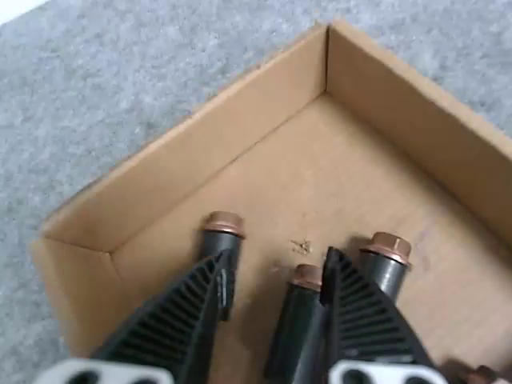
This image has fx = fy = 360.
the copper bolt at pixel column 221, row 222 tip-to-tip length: 1.6 centimeters
